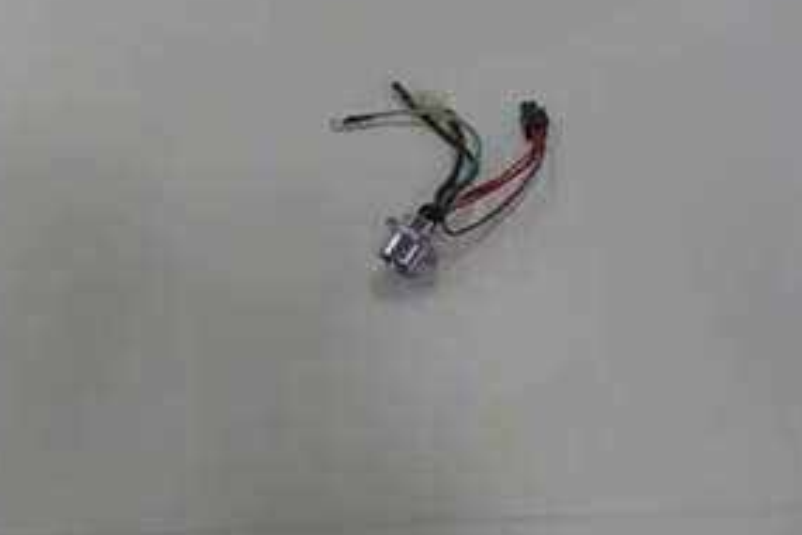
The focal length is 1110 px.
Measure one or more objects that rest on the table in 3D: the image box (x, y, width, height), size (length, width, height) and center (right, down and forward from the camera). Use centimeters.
- wire harness connector: [335, 82, 217, 194]; [16.1, 12.8, 1.5]; [3.7, -6.5, 69.3] cm

